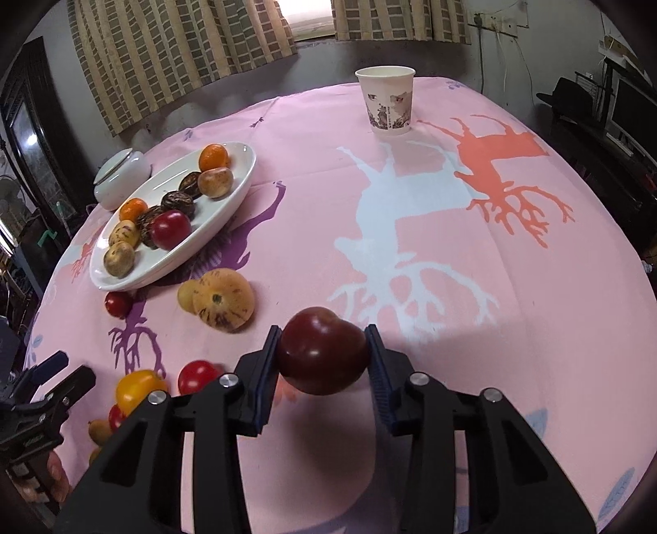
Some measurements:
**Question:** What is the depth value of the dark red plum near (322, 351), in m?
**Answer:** 0.094 meters

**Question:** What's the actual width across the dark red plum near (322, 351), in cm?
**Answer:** 3.9 centimeters

